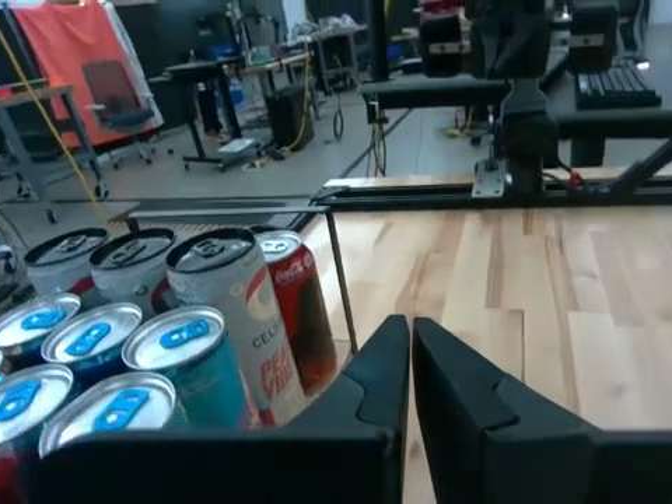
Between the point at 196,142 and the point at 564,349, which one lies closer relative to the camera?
the point at 564,349

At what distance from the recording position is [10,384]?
23.3 cm

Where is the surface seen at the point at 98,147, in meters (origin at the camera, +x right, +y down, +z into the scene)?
(-2.466, -1.089, 4.905)

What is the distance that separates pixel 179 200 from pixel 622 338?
12.546ft

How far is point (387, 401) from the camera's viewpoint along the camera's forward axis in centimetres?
6.4

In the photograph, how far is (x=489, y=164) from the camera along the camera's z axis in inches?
33.46

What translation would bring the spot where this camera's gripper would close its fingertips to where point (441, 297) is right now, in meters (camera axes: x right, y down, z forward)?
(0.110, 0.035, 0.431)

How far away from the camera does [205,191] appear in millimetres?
4003

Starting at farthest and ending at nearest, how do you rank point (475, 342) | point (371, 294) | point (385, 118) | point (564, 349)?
point (385, 118) > point (371, 294) > point (475, 342) > point (564, 349)

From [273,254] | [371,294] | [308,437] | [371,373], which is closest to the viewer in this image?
[308,437]

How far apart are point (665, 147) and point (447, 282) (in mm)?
386

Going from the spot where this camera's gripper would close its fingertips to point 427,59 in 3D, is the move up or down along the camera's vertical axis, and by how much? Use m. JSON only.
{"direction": "up", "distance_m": 0.231}

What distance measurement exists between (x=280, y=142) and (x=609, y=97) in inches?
165.47

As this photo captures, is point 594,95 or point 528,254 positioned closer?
point 528,254

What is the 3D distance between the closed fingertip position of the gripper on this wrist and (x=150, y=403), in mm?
139

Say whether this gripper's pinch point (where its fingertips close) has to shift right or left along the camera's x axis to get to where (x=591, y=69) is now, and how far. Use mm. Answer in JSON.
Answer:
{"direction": "right", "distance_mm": 230}

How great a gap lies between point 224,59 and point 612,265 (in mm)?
4634

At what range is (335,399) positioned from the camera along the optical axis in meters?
0.065

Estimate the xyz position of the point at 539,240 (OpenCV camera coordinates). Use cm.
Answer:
(28.8, -1.7, 62.1)

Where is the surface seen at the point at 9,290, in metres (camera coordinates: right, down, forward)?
(-1.945, 0.231, 2.827)

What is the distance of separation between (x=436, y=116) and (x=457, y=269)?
4.275 m

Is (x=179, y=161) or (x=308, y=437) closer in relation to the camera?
(x=308, y=437)

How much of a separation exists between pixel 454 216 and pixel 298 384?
0.489 meters

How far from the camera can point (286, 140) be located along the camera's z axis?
484.4 centimetres

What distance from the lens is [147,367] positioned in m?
0.221

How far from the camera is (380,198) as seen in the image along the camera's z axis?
815 millimetres

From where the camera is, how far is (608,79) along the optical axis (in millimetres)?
1016
